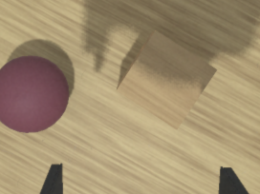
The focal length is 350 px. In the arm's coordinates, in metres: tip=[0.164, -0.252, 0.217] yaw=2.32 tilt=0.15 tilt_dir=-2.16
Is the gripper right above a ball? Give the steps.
Ball: pixel (28, 94)
Spot straight below the gripper: (134, 119)
Offset right in the image ≈ -0.070 m
Offset up in the image ≈ 0.026 m
Image right, in the arm's axes = (cos(yaw), sin(yaw)) = (cos(2.32), sin(2.32)) = (-0.681, 0.732)
Image up, in the arm's axes = (-sin(yaw), cos(yaw)) = (-0.732, -0.681)
Move = offset right × image right + offset up × image up = -0.070 × (-0.681, 0.732) + 0.026 × (-0.732, -0.681) = (0.029, -0.069) m
New position = tip + move = (0.164, -0.252) + (0.029, -0.069) = (0.193, -0.321) m
Distance to move = √(0.029² + (-0.069)²) = 0.075 m
Lined up (within 0.02 m)? 0.075 ≥ 0.02, so no
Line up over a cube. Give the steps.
Cube: pixel (165, 79)
Spot straight below the gripper: (134, 119)
Offset right in the image ≈ 0.019 m
Offset up in the image ≈ 0.037 m
Image right, in the arm's axes = (cos(yaw), sin(yaw)) = (cos(2.32), sin(2.32)) = (-0.681, 0.732)
Image up, in the arm's axes = (-sin(yaw), cos(yaw)) = (-0.732, -0.681)
Move = offset right × image right + offset up × image up = 0.019 × (-0.681, 0.732) + 0.037 × (-0.732, -0.681) = (-0.040, -0.011) m
New position = tip + move = (0.164, -0.252) + (-0.040, -0.011) = (0.124, -0.263) m
Distance to move = √((-0.040)² + (-0.011)²) = 0.041 m
Lined up already (within 0.02 m)? 0.041 ≥ 0.02, so no
